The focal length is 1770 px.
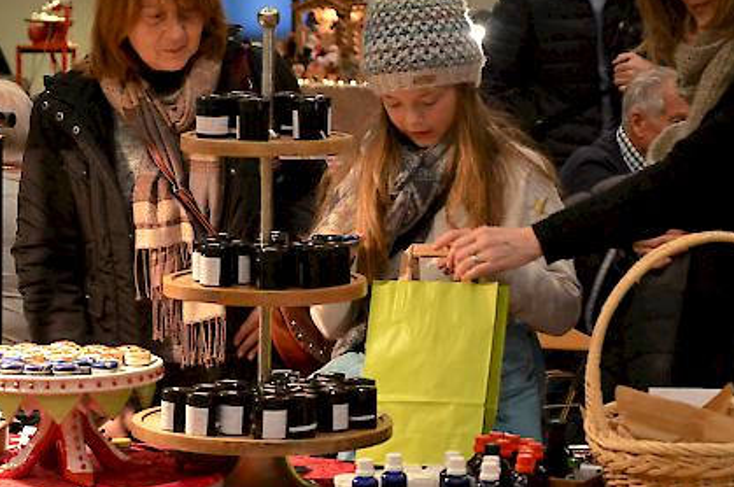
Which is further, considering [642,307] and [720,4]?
[642,307]

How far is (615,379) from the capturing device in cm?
421

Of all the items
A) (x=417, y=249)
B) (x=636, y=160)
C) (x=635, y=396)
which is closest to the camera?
(x=635, y=396)

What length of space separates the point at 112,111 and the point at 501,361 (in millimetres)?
1022

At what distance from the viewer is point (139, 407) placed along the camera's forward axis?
3268mm

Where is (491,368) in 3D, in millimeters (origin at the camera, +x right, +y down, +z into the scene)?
(199, 201, 2848)

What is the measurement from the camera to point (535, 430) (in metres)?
3.14

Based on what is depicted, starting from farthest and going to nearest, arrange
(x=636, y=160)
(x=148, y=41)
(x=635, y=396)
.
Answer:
(x=636, y=160)
(x=148, y=41)
(x=635, y=396)

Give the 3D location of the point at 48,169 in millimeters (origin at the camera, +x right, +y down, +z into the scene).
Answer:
(-638, -149, 3531)

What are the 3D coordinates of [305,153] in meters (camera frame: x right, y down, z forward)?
(-0.10, -0.14, 2.76)

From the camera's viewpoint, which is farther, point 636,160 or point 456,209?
point 636,160

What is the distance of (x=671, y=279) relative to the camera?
4.06 m

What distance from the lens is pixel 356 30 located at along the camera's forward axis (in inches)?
348

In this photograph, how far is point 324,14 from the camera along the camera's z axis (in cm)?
889

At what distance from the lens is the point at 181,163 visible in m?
3.56

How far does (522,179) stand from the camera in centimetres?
323

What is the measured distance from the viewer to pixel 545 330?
3.12m

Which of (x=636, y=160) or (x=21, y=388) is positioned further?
(x=636, y=160)

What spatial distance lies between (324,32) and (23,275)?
547 cm

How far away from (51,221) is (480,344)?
1098 millimetres

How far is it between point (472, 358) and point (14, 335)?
1970mm

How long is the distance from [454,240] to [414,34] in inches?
19.1

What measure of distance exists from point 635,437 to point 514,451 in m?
0.27
